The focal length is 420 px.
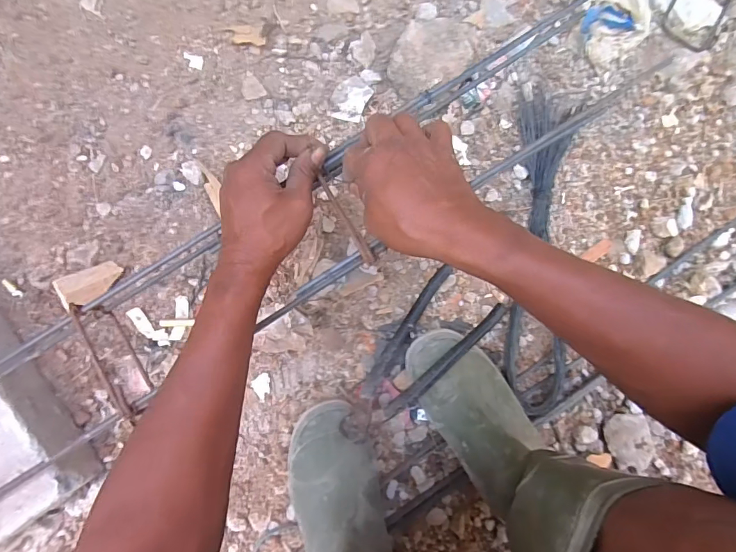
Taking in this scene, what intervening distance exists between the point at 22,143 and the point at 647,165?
2.693 feet

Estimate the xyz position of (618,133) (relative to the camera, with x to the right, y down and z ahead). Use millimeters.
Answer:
(340, -194, 556)

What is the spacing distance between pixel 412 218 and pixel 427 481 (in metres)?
0.399

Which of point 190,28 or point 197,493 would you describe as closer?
point 197,493

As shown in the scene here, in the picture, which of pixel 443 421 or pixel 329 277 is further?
pixel 443 421

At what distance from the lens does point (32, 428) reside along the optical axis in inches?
18.73

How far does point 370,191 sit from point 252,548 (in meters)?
0.489

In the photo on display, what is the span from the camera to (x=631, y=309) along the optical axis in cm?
26.6

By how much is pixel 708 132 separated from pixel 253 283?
2.090 feet

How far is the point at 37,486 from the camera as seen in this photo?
0.461 metres

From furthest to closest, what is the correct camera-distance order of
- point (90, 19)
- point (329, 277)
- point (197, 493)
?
point (90, 19), point (329, 277), point (197, 493)

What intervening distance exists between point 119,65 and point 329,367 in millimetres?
480

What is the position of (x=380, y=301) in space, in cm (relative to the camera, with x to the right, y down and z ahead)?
(1.7, 3.3, 55.2)

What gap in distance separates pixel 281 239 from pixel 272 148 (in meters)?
0.074

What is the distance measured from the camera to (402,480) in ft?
1.791

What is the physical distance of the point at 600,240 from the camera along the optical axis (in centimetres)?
55.1

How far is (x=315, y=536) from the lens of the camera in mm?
480

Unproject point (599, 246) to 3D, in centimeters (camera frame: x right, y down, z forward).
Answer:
(31.1, -4.0, 55.2)

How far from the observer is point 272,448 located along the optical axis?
1.807 feet

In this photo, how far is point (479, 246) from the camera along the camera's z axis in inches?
11.04

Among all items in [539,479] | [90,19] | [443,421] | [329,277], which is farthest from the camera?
[90,19]

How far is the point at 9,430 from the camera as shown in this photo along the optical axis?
0.466 metres
